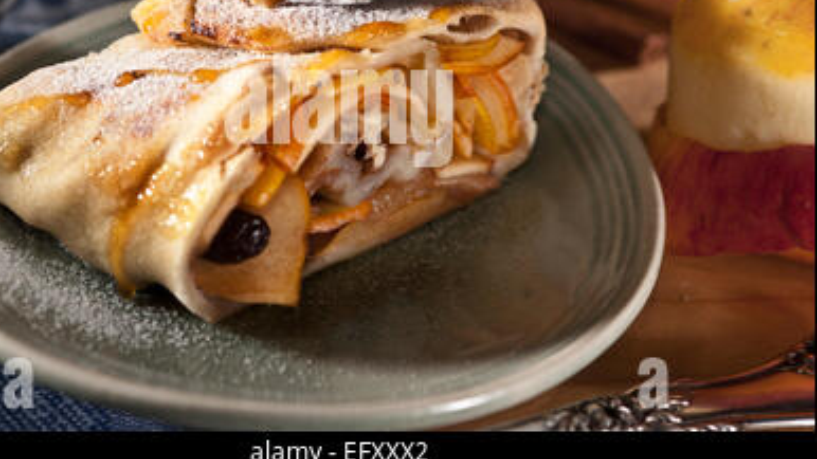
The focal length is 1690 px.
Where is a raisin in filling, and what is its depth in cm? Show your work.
Location: (238, 237)
Edge pixels: (206, 259), (265, 223)
Span in the image = √((265 - 206)² + (259 - 223)²) = 69 px
True span ≈ 1.4 cm
Distance from the camera = focal length · true span / span in the image = 1690 · 1.4 / 69 = 34.3 cm
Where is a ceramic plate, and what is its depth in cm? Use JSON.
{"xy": [348, 316], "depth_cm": 34.1}
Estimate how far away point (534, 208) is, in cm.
37.5
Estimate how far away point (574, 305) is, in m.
0.339
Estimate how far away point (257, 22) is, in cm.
35.3
